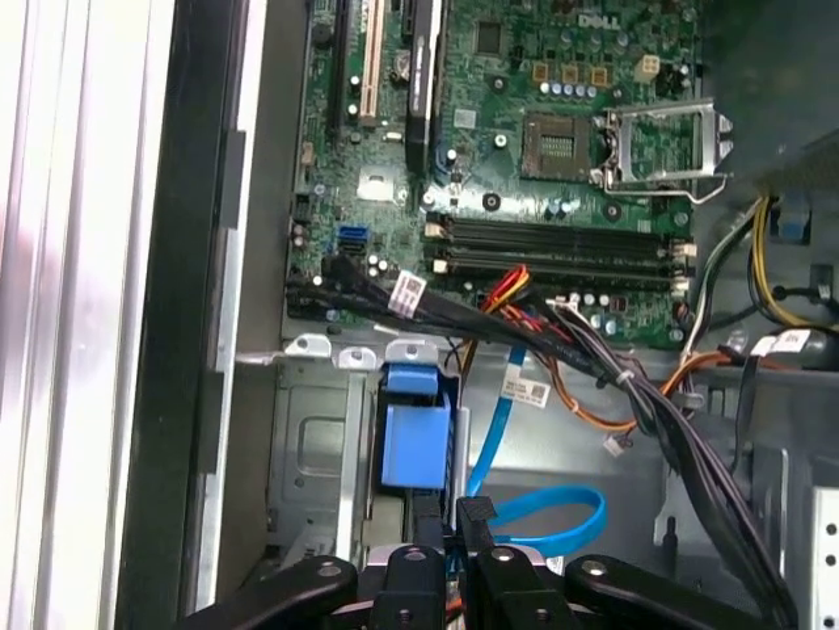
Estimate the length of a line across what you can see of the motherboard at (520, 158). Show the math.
Real size: about 23.8 cm
Endpoints: (300, 136), (703, 177)
Size in pixels = sqrt((703 - 300)^2 + (177 - 136)^2) = 405 px
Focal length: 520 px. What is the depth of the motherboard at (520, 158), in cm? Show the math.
Distance from the camera = focal length * real size / size in pixels = 520 * 23.8 / 405 = 30.6 cm
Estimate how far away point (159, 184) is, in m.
0.156
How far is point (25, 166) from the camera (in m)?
0.330
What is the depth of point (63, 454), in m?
0.324
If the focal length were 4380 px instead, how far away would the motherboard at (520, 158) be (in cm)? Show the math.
Distance from the camera = focal length * real size / size in pixels = 4380 * 23.8 / 405 = 257.4 cm
